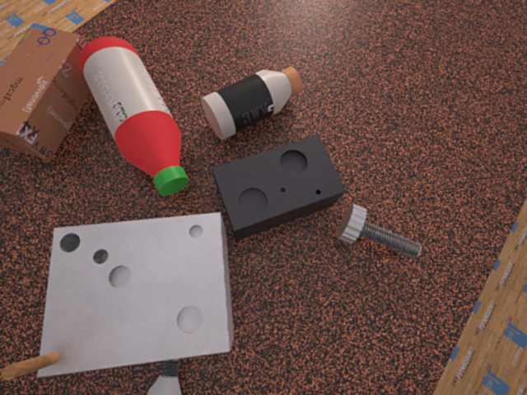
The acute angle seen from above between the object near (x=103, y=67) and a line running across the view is 60 degrees.
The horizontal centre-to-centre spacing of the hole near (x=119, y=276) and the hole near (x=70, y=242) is 47 millimeters.
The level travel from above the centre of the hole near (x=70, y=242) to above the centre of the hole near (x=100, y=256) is 26 millimeters.
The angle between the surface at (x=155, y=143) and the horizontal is 29 degrees.
